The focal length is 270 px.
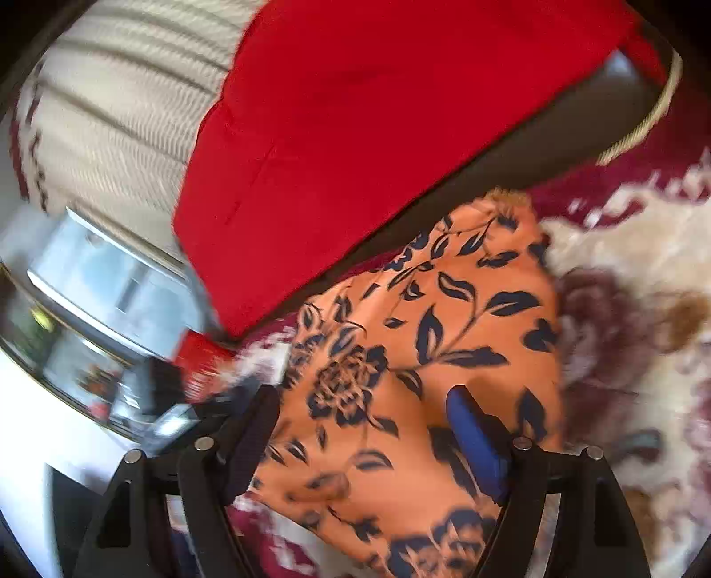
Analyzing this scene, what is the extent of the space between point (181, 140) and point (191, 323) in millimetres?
938

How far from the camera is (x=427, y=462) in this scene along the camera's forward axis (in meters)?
0.127

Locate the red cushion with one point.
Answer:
(356,111)

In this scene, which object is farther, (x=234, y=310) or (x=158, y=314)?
(x=158, y=314)

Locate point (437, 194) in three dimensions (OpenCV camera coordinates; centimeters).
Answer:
(11.4, -16.7, 35.2)

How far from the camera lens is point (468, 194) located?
0.321 metres

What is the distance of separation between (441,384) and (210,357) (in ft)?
2.494

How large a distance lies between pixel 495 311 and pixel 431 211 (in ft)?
0.868

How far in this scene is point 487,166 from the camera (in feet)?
0.958

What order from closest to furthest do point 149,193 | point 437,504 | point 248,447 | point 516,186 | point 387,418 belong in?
point 248,447, point 437,504, point 387,418, point 516,186, point 149,193

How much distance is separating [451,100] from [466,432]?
0.381m

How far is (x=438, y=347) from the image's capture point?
0.520ft

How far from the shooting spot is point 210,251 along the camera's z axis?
0.728 m

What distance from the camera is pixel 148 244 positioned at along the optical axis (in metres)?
1.129

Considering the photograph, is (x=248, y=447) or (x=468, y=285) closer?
(x=248, y=447)

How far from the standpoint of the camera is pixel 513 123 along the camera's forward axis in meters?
0.240

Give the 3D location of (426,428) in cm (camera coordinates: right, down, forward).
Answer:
(3.8, 6.5, 13.9)

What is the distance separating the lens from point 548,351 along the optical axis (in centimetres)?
11.1
